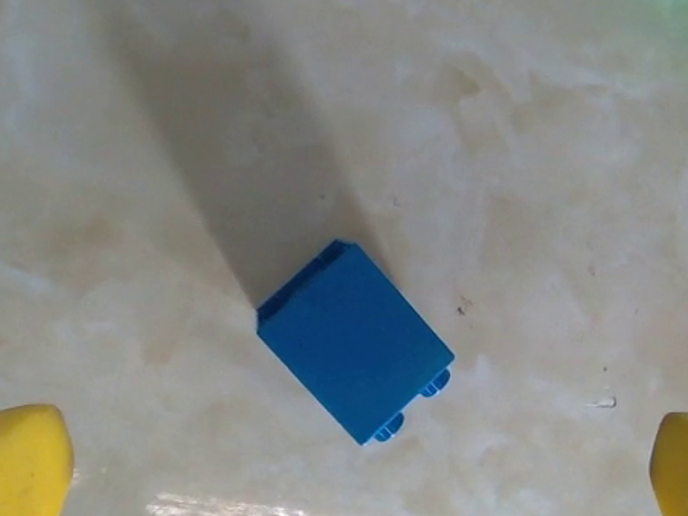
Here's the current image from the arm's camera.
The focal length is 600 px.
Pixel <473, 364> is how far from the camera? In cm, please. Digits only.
18.3

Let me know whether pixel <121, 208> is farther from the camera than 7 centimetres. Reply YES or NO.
YES

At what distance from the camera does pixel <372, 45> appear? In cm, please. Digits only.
17.2

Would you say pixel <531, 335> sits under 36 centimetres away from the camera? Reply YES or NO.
YES

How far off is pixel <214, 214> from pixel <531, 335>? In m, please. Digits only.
0.102

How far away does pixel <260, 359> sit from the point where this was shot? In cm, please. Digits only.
17.3

